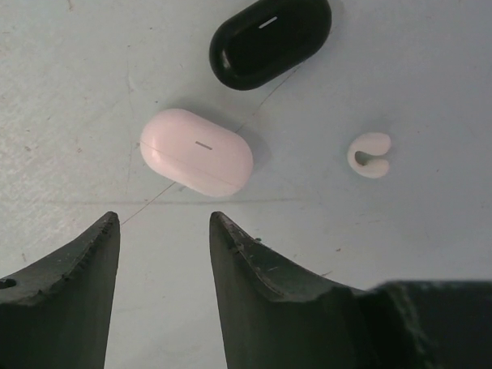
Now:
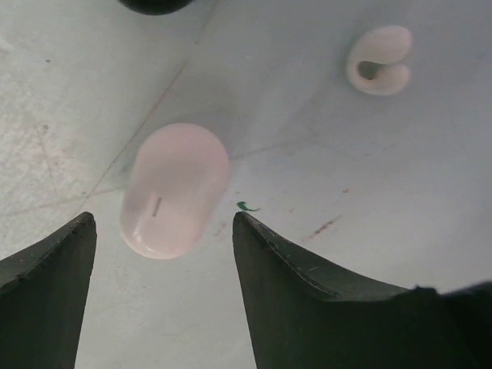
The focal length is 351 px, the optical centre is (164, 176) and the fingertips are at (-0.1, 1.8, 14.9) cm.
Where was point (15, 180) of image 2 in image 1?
[101, 177]
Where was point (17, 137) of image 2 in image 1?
[116, 146]
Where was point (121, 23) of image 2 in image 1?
[210, 90]
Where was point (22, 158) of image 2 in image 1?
[113, 162]
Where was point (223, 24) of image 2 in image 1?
[272, 107]
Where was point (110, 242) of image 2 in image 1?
[150, 248]
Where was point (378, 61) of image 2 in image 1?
[368, 152]
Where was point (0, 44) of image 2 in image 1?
[131, 84]
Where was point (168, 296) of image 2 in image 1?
[180, 312]
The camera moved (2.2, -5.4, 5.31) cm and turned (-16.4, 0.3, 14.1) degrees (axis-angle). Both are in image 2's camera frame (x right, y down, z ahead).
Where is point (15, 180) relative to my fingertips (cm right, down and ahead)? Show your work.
Match in image 1: (101, 177)
Lens distortion: small
Corrected for the turn = (101, 177) rotated by (16.4, -0.3, -14.1) degrees = (86, 91)
Parallax in y = 91 - 180 = -89 px
Pixels from centre = 91 - 176 = -85 px
Depth = (focal length · move down - pixels from centre · move ahead) / parallax = (351 · (-5.4) - (-85) · 5.31) / (-89) = (-1895.4 - (-451.35)) / (-89) = -1444.05 / (-89) = 16.2 cm
Right of the camera = (x - centre x) · depth / focal length = (15 - 164) · 16.2 / 351 = -6.9 cm
Down from the camera = (y - centre y) · depth / focal length = (180 - 176) · 16.2 / 351 = 0.2 cm
Offset = (right, down, depth) - fingertips = (-6.9, 0.2, 16.2) - (-0.1, 1.8, 14.9) = (-6.8, -1.6, 1.3) cm
Would closing now pinch that exact spot? no
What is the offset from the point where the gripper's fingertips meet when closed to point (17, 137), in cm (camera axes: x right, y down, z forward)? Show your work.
Match in image 1: (116, 146)
Lens distortion: small
Corrected for the turn = (116, 146) rotated by (16.4, -0.3, -14.1) degrees = (92, 54)
Parallax in y = 54 - 137 = -83 px
Pixels from centre = 54 - 176 = -122 px
Depth = (focal length · move down - pixels from centre · move ahead) / parallax = (351 · (-5.4) - (-122) · 5.31) / (-83) = (-1895.4 - (-647.82)) / (-83) = -1247.58 / (-83) = 15.0 cm
Right of the camera = (x - centre x) · depth / focal length = (17 - 164) · 15.0 / 351 = -6.3 cm
Down from the camera = (y - centre y) · depth / focal length = (137 - 176) · 15.0 / 351 = -1.7 cm
Offset = (right, down, depth) - fingertips = (-6.3, -1.7, 15.0) - (-0.1, 1.8, 14.9) = (-6.2, -3.5, 0.1) cm
Would closing now pinch that exact spot? no
